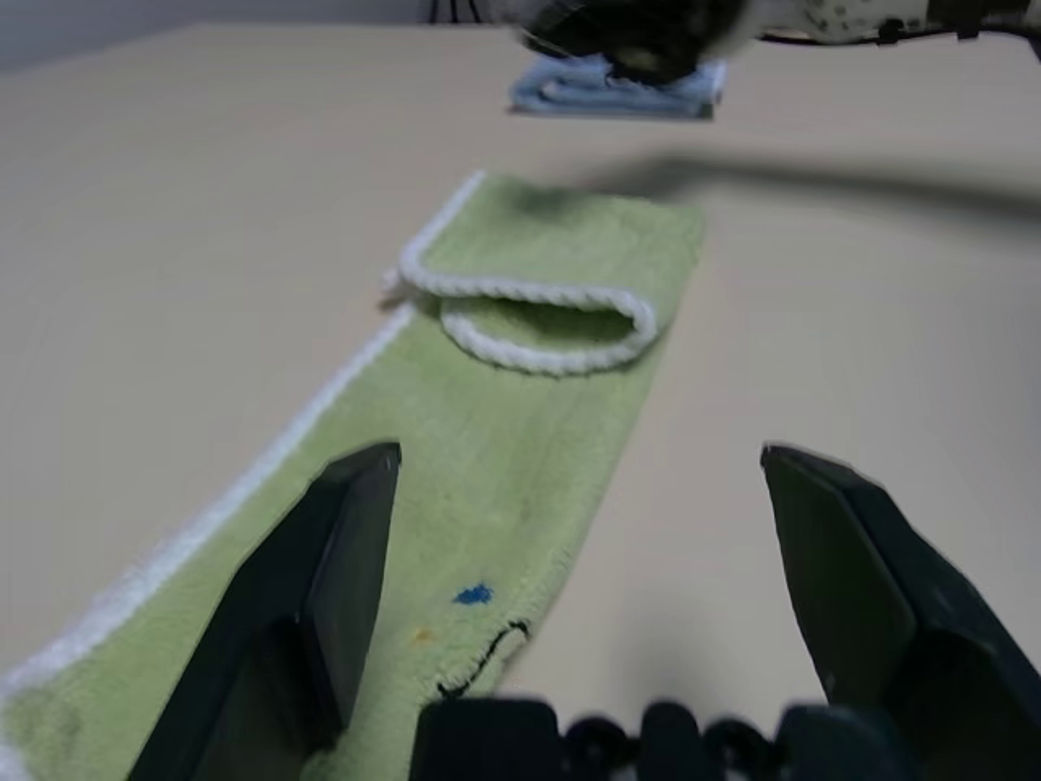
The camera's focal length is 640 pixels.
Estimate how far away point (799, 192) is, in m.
0.41
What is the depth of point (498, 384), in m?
0.26
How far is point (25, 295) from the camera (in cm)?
35.8
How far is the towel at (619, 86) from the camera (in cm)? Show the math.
Physical size ≈ 17.4 cm
Endpoints: (516, 83), (721, 89)
Size in the image = √((721 - 516)² + (89 - 83)²) = 205 px
Distance = focal length × physical size / size in the image = 640 × 17.4 / 205 = 54.3 cm
